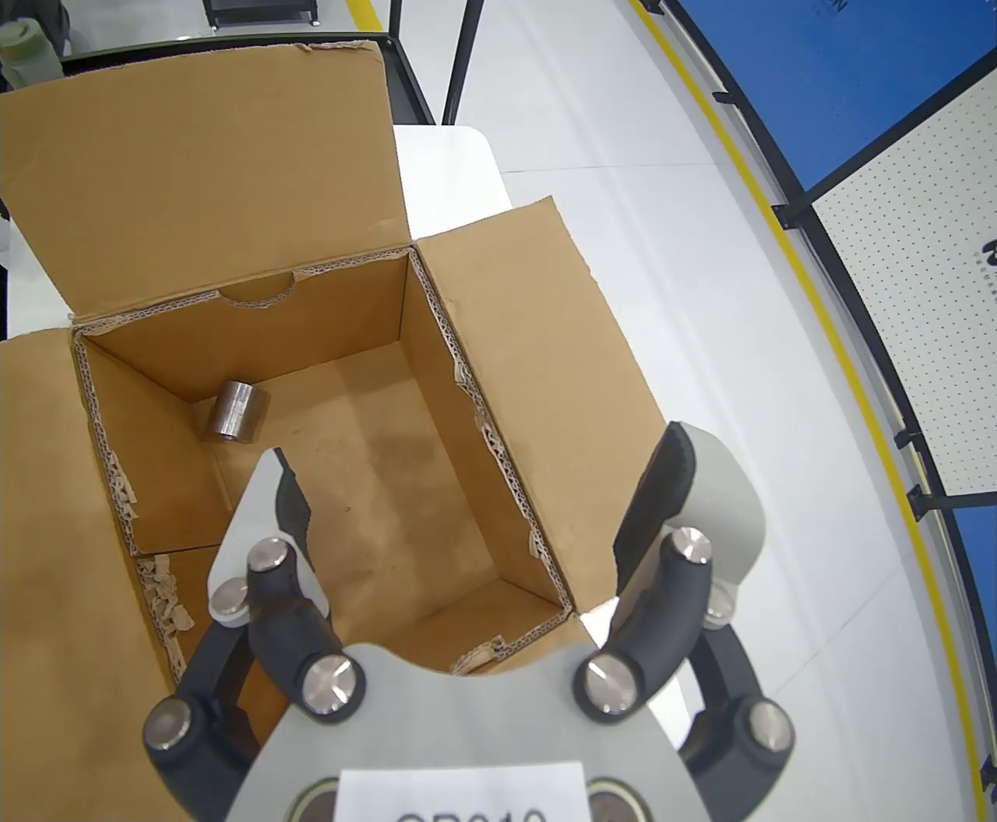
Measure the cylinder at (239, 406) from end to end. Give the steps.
True size ≈ 5.5 cm
Opposite edges: (227, 441), (248, 384)
Size in pixels = sqrt((248 - 227)^2 + (441 - 384)^2) = 61 px
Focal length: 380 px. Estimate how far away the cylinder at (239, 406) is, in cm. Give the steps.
Depth = focal length * true size / size in pixels = 380 * 5.5 / 61 = 34.3 cm
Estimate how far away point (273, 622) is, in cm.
7.0
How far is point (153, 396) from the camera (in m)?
0.290
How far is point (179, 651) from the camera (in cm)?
20.3
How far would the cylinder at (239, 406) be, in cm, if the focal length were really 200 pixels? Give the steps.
Depth = focal length * true size / size in pixels = 200 * 5.5 / 61 = 18.0 cm
